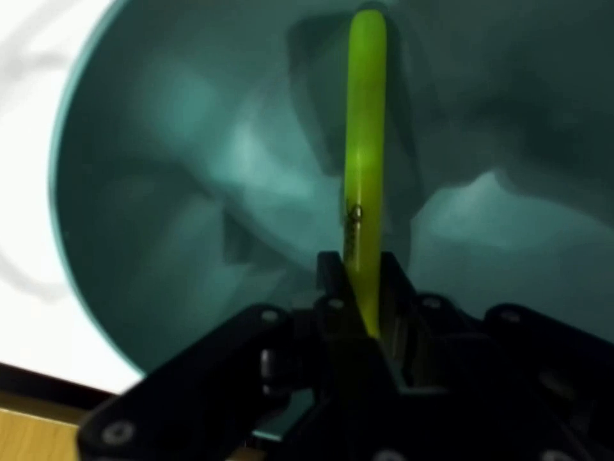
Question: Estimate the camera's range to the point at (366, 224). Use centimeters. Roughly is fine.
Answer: It's roughly 15 centimeters from the lens.

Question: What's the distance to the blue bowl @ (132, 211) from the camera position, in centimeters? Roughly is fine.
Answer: Depth: 13 centimeters.

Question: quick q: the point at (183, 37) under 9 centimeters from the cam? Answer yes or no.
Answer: No.

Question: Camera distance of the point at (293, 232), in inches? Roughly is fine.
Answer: Somewhere near 7 inches.

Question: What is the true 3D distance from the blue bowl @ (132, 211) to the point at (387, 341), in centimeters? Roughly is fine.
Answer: Somewhere around 9 centimeters.

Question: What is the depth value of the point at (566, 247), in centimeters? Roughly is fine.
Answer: I'd say 17 centimeters.

